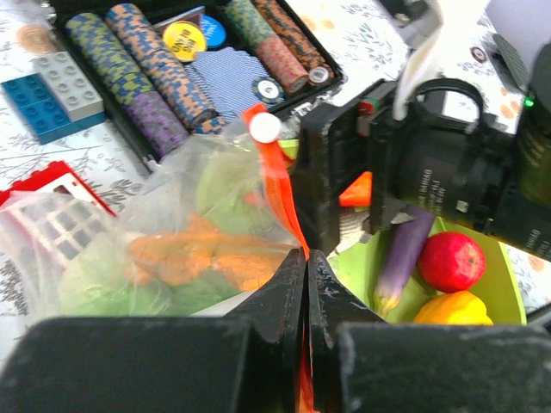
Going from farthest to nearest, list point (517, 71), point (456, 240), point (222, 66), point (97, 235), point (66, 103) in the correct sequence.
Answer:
point (517, 71) → point (222, 66) → point (456, 240) → point (66, 103) → point (97, 235)

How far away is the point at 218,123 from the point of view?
403 mm

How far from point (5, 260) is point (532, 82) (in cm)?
39.7

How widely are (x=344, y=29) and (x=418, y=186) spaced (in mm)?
500

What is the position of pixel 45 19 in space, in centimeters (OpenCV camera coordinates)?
(-25.4, -20.8, 43.7)

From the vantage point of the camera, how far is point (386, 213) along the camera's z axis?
22.4 centimetres

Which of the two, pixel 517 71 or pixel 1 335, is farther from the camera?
pixel 517 71

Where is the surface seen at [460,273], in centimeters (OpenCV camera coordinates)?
(21.6, 7.8, 41.1)

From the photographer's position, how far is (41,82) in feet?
1.27

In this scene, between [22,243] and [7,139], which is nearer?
[22,243]

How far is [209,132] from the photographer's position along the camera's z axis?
1.305ft

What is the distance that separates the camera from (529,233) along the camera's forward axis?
168 millimetres

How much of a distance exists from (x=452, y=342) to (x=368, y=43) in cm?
66.8

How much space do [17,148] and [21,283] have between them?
0.13 metres

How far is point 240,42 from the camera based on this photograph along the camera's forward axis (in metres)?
0.49

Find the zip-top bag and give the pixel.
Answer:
(160, 249)

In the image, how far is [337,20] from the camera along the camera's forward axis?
61.0 cm

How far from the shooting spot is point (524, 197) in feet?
0.53
